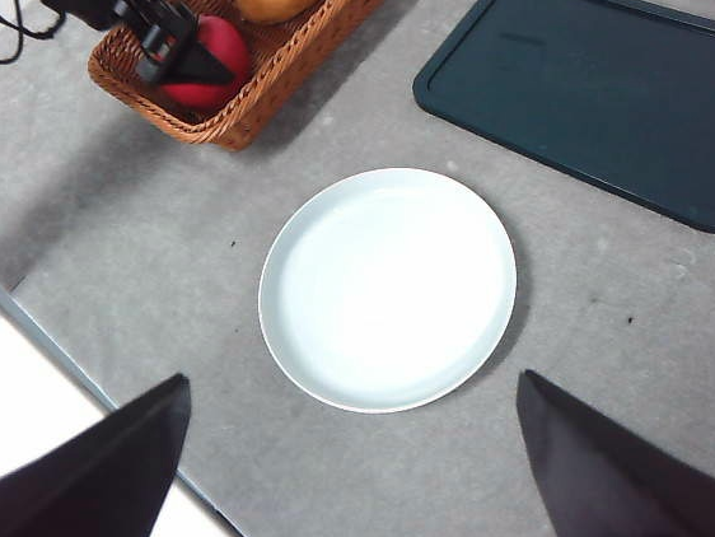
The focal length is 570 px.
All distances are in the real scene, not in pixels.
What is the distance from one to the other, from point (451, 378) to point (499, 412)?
0.04 m

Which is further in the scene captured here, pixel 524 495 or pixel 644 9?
pixel 644 9

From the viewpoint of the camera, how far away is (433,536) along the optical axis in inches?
13.63

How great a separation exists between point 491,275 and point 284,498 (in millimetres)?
202

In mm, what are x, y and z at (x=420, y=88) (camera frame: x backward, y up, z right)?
(-476, 151, 53)

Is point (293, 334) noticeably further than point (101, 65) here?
No

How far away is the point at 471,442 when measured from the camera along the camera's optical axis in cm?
36.1

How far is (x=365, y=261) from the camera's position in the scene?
429 mm

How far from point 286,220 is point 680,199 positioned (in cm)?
28.5

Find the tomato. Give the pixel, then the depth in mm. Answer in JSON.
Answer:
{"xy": [219, 56], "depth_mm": 475}

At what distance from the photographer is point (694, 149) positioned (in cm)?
39.5

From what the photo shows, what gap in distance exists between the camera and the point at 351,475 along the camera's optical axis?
0.37 m

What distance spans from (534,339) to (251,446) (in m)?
0.20

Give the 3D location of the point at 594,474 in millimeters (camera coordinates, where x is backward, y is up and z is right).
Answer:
(-91, -32, 37)

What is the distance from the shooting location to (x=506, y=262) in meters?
0.39

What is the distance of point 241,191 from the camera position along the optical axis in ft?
1.62

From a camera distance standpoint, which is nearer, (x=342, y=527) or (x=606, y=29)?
(x=342, y=527)

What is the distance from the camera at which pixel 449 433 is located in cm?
36.7
